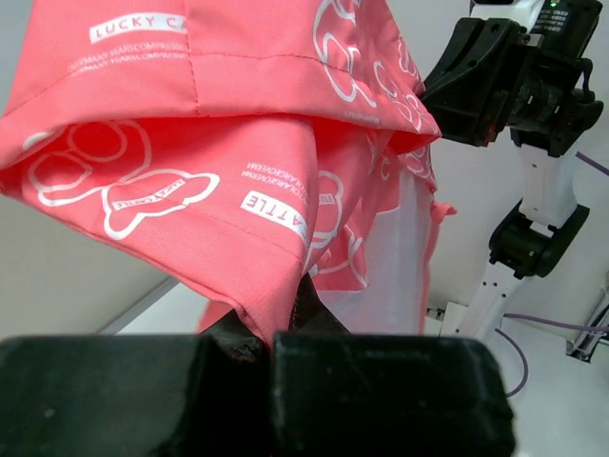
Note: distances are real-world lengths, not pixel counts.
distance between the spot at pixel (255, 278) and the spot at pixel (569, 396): 0.948 m
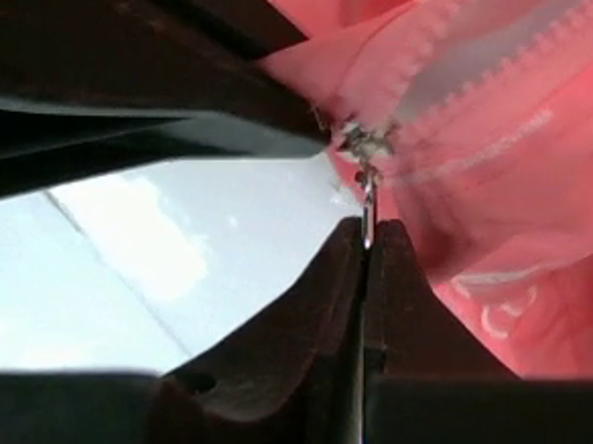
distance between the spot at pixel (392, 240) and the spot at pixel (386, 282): 0.021 m
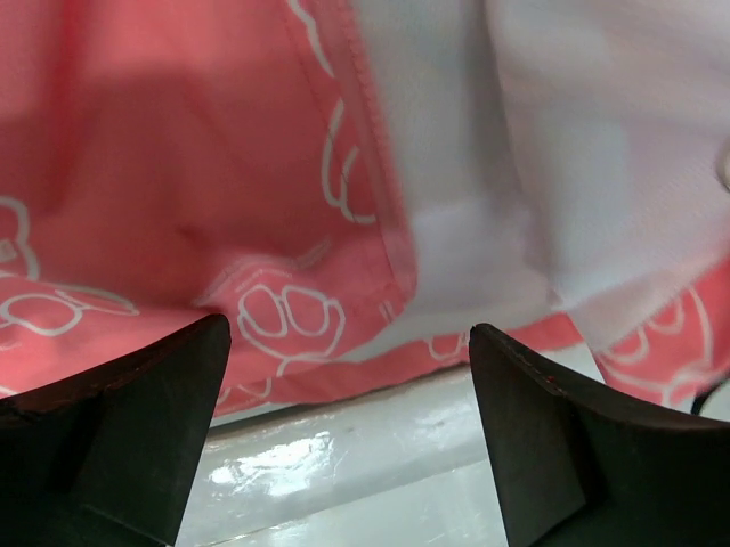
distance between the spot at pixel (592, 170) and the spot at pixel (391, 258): 0.067 m
